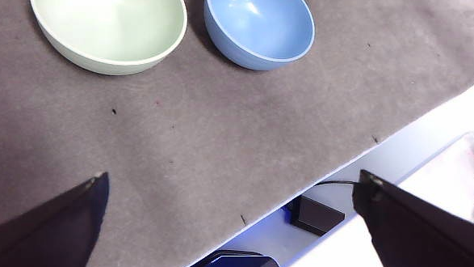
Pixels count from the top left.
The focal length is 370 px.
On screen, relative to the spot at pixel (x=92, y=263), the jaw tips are higher.
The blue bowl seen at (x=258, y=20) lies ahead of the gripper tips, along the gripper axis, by 37 centimeters.
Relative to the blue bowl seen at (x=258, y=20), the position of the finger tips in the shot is lower.
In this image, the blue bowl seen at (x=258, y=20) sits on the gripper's right.
